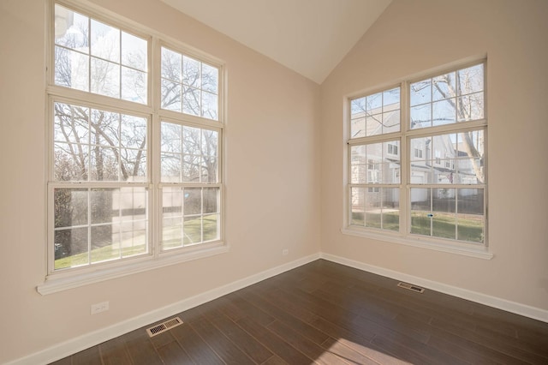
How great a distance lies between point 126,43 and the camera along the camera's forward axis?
2.42 m

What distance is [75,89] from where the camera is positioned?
6.94 ft

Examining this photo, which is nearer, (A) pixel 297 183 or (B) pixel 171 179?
(B) pixel 171 179

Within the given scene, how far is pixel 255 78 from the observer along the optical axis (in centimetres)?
344

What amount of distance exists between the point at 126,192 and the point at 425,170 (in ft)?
12.2

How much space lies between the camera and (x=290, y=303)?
281cm

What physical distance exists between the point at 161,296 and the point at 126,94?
210 centimetres

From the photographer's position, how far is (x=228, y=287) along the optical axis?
3.07 meters

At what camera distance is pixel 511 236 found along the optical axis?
2633 mm

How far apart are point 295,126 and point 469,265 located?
301cm

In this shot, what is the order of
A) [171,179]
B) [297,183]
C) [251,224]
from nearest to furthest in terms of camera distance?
[171,179], [251,224], [297,183]

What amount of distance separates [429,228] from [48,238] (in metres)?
4.23

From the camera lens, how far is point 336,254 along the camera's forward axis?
4246mm

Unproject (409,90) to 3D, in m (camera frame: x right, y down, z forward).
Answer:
(1.97, -1.34, 3.50)

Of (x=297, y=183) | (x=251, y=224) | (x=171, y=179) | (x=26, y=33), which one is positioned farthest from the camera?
(x=297, y=183)

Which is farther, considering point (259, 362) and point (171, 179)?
point (171, 179)

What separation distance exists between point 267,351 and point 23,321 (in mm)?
1892

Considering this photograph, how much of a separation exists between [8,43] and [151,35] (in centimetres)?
114

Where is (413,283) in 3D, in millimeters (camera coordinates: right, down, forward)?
(1922, 1382, 3305)

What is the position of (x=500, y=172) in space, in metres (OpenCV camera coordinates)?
(2.53, -0.11, 2.69)

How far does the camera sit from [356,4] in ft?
11.1

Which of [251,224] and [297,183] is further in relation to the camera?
[297,183]

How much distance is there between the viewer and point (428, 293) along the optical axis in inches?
119
